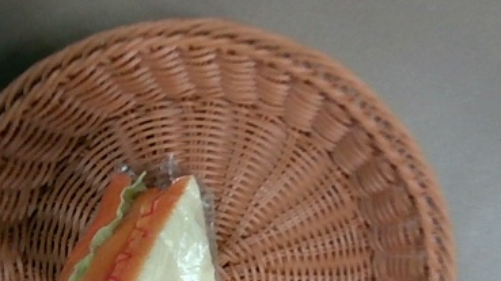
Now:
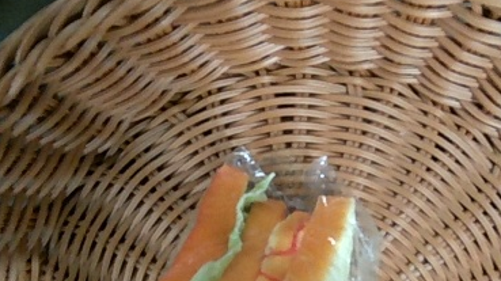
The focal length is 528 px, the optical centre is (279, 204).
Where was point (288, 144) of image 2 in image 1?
[154, 152]
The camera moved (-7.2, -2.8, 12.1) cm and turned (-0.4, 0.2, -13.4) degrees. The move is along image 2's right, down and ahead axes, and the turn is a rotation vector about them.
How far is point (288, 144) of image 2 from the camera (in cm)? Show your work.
Same point in image 1: (154, 152)
Lens distortion: small
Corrected for the turn = (154, 152) rotated by (0.4, -0.2, 13.4) degrees = (168, 120)
Parallax in x = 168 − 288 = -120 px
Pixels from centre = 168 − 279 = -111 px
Depth = (focal length × move right − pixels from centre × move ahead) / parallax = (528 × (-7.2) − (-111) × 12.1) / (-120) = (-3801.6 − (-1343.1)) / (-120) = -2458.5 / (-120) = 20.5 cm
